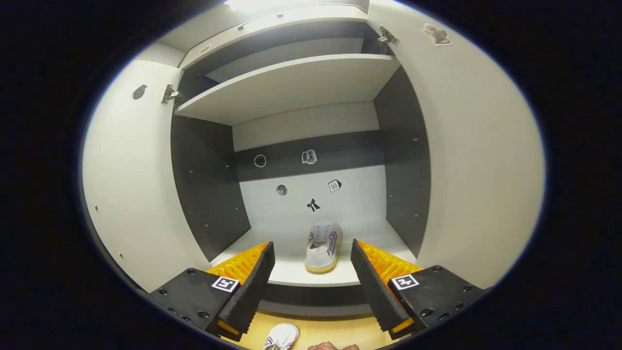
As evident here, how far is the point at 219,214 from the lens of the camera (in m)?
0.384

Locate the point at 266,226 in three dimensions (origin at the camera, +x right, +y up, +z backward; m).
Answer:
(-0.166, -0.199, -0.523)

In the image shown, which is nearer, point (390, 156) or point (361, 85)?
point (361, 85)

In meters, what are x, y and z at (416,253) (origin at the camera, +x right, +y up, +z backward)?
(0.218, -0.177, -0.234)

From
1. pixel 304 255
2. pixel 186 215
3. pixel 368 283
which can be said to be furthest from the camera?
pixel 304 255

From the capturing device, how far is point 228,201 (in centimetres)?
43.8

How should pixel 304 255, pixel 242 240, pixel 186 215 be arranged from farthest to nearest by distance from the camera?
pixel 242 240, pixel 304 255, pixel 186 215

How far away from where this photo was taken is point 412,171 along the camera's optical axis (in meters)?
0.263

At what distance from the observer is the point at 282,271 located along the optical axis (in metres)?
0.281

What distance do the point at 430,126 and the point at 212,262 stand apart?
563mm

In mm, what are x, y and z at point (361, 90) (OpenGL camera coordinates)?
(128, 256, -325)

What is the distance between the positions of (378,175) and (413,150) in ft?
0.679

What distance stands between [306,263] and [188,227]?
0.279 metres

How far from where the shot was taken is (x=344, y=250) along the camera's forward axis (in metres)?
0.342

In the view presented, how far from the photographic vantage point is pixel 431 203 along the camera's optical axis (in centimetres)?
19.6

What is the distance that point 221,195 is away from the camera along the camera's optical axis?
40.9cm

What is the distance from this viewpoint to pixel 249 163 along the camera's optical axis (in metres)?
0.493

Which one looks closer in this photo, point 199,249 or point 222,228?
point 199,249

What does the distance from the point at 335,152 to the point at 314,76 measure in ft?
0.852

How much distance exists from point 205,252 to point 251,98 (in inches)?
17.58

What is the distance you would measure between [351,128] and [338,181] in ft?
0.615

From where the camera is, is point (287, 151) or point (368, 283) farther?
point (287, 151)

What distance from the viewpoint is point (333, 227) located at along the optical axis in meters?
0.393
